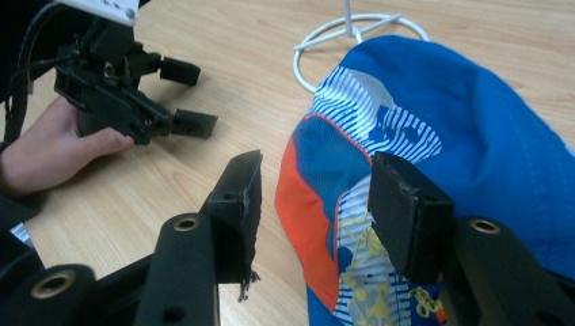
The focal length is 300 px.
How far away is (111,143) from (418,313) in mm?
263

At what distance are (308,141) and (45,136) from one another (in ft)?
0.767

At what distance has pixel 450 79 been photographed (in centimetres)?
12.9

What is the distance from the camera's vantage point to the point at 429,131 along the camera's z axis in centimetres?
15.1

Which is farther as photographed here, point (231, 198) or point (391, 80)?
point (391, 80)

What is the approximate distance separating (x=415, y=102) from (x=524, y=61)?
17.5cm

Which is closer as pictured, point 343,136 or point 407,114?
point 407,114

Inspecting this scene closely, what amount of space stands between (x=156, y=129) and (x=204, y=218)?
0.189 meters

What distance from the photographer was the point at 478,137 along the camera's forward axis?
11.3cm

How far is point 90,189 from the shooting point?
0.282 metres

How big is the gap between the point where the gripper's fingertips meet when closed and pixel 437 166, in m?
0.053

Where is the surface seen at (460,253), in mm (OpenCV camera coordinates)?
(38, 20, 65)

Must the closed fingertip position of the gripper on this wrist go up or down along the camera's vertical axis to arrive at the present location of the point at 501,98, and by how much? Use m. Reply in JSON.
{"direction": "up", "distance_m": 0.030}

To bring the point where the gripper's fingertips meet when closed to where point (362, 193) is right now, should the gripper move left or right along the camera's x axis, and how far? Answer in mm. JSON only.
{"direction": "right", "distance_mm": 26}

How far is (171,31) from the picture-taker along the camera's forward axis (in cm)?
44.0

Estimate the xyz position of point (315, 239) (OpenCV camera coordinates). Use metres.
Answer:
(0.017, 0.048, 0.183)

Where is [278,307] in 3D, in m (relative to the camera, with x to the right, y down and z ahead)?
(-0.005, 0.090, 0.183)

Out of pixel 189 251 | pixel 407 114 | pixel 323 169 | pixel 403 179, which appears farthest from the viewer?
pixel 323 169

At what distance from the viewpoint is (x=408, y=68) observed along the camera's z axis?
154mm

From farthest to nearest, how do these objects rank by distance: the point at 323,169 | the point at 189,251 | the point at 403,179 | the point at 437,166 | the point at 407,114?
the point at 323,169 > the point at 407,114 > the point at 437,166 > the point at 403,179 > the point at 189,251

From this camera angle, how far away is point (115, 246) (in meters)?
0.237

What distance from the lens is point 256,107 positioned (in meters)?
0.296

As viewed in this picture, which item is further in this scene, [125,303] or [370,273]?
[370,273]

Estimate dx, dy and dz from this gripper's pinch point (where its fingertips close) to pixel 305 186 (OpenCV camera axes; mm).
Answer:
(3, 9, 80)

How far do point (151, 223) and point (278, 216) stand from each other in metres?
0.109

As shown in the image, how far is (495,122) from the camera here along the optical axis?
104mm
